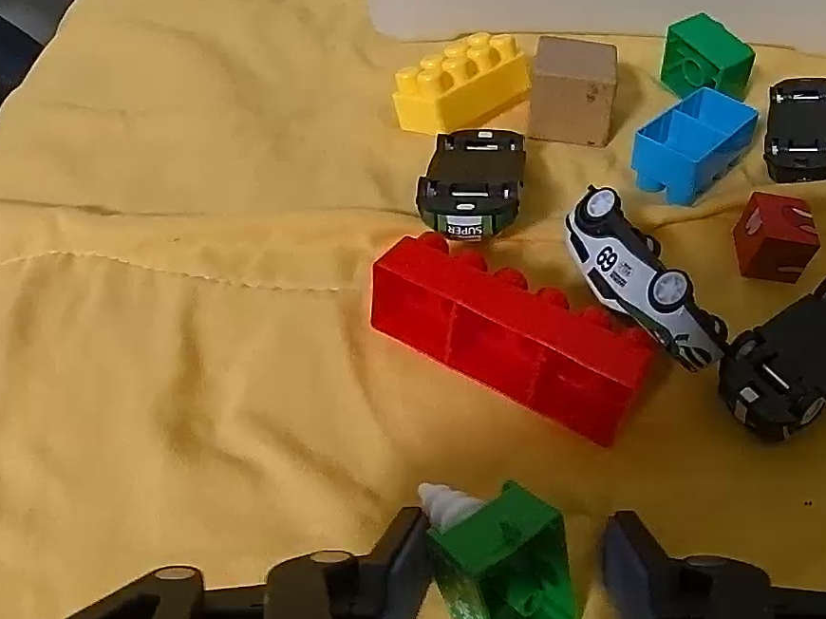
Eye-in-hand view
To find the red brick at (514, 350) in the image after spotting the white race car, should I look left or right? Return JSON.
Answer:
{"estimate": "left"}
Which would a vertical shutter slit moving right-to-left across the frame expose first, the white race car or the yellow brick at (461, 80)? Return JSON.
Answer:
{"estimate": "the white race car"}
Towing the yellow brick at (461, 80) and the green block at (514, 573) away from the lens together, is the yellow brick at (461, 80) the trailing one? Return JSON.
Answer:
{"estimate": "no"}
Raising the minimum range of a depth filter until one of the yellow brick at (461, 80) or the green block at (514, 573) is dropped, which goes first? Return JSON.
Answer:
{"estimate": "the green block"}
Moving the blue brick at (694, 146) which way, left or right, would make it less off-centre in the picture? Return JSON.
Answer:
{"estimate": "left"}
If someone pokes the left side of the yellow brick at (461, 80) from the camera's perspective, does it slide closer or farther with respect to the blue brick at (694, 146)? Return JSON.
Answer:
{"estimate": "closer"}
